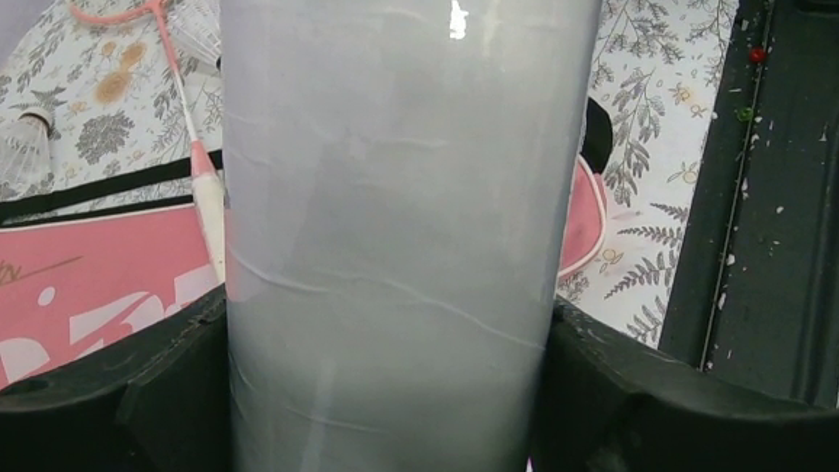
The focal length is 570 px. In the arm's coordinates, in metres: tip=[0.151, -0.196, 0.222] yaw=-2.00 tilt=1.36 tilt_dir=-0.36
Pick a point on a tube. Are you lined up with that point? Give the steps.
Tube: at (410, 12)
Going straight down, the gripper lands at: (383, 287)
Offset right in the image ≈ 0.028 m
Offset up in the image ≈ 0.003 m
Image right, in the arm's axes = (cos(yaw), sin(yaw)) = (cos(-2.00), sin(-2.00)) = (-0.416, -0.909)
Image up, in the arm's axes = (-sin(yaw), cos(yaw)) = (0.909, -0.416)
Move = offset right · image right + offset up · image up = 0.028 · (-0.416, -0.909) + 0.003 · (0.909, -0.416) = (-0.009, -0.027) m
Target = tip + move = (0.151, -0.196) + (-0.009, -0.027) = (0.142, -0.223) m
Length of the move = √((-0.009)² + (-0.027)²) = 0.028 m
Lined up (within 0.02 m)? 0.028 ≥ 0.02, so no
